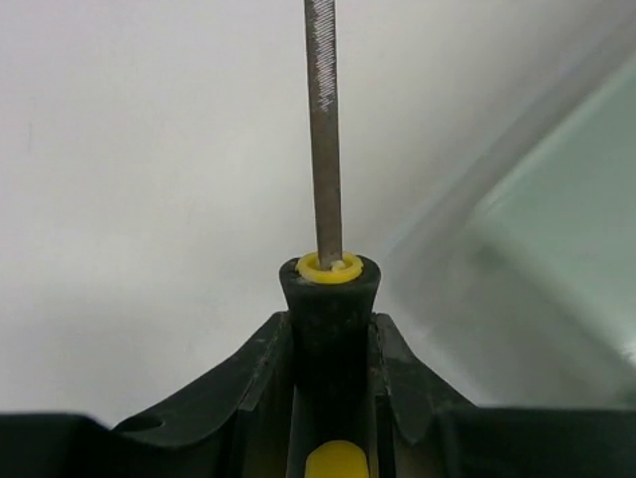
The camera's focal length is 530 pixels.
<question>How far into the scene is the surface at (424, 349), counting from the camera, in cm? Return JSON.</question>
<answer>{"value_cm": 35.8}</answer>
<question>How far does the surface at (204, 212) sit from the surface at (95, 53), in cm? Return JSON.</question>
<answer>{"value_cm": 14.4}</answer>
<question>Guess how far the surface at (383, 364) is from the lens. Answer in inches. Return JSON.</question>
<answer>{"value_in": 4.0}</answer>
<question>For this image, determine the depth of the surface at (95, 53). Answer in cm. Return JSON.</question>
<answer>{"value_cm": 39.6}</answer>
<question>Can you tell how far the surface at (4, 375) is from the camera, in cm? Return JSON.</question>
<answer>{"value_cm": 35.6}</answer>
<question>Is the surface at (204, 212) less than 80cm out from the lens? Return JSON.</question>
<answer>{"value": true}</answer>
